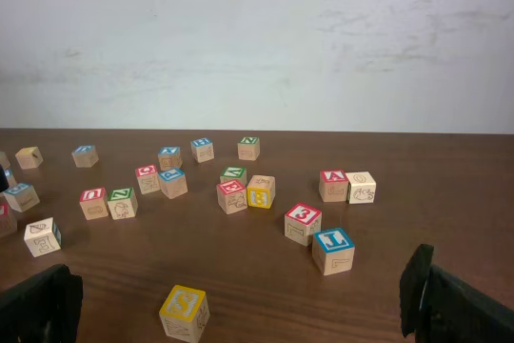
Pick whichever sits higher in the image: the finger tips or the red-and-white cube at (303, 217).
the red-and-white cube at (303, 217)
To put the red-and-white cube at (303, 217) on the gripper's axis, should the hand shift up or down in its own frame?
down
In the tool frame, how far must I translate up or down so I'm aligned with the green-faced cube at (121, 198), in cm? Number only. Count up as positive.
-13.1
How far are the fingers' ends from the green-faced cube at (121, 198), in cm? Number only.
34.1
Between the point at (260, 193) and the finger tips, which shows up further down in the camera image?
the finger tips
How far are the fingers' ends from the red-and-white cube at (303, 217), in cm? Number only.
25.6
